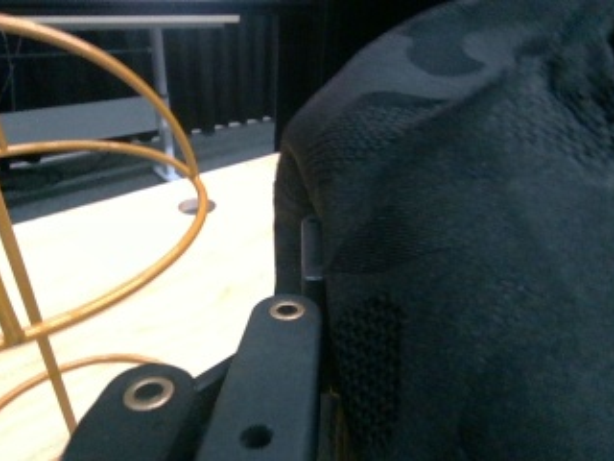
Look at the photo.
Give the depth of the dark knit cloth at pixel (507,267) relative to the camera.
=> Approx. 61 mm
Find the real distance, not the image one, between the dark knit cloth at pixel (507,267) and the point at (367,164).
=> Approx. 29 mm
What is the true 3D distance from the point at (357,300) to the point at (212,212)?
=> Approx. 491 mm
For the log: distance between the point at (139,100) and the point at (54,227)?
=> Approx. 1411 mm
Is it more than 2600 mm from the camera to the point at (306,35)? Return a boolean.
=> False
depth from camera for the point at (139,100)
=> Approx. 1727 mm
